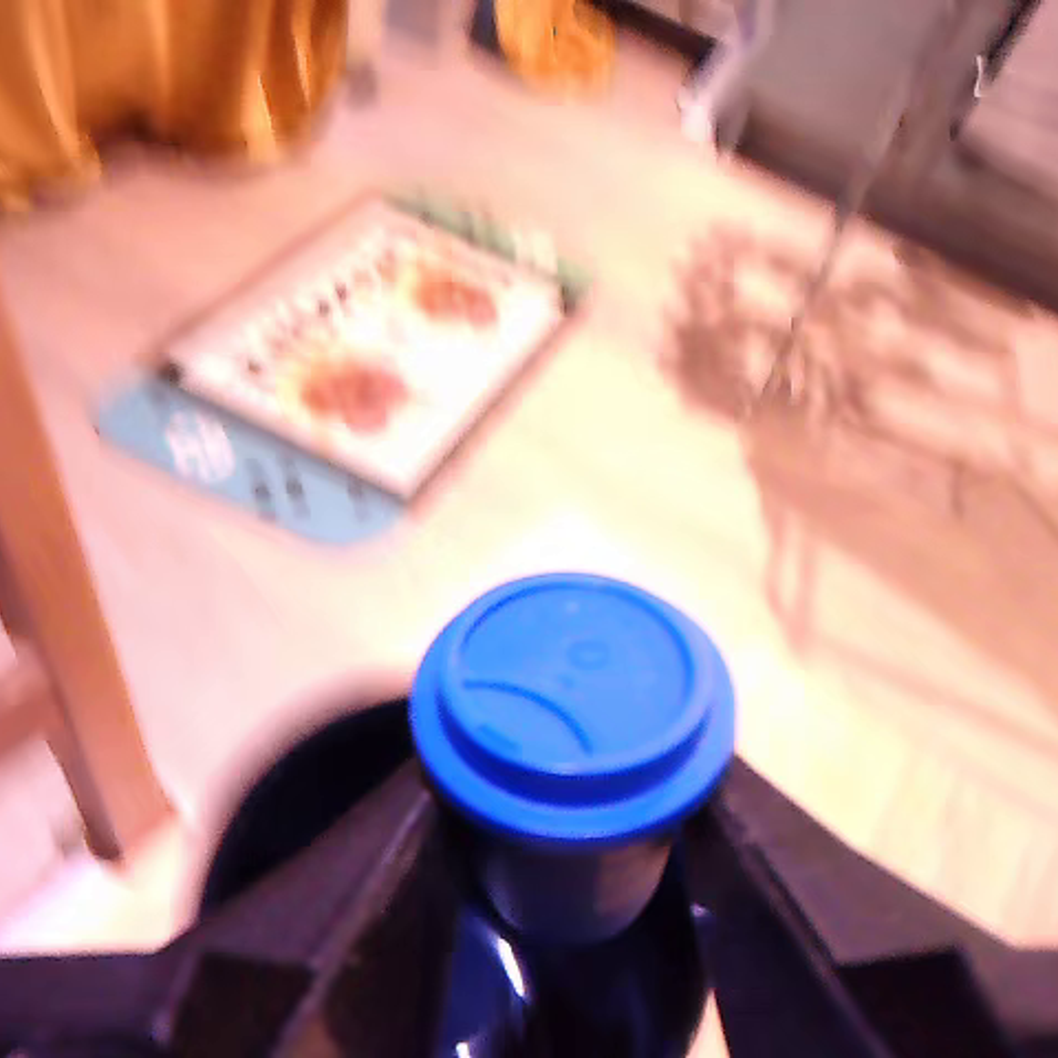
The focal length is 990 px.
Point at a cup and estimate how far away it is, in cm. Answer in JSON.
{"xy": [569, 704], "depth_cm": 10.2}
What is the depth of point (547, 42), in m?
2.115
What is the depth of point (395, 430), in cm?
133.5
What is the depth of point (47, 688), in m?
0.404
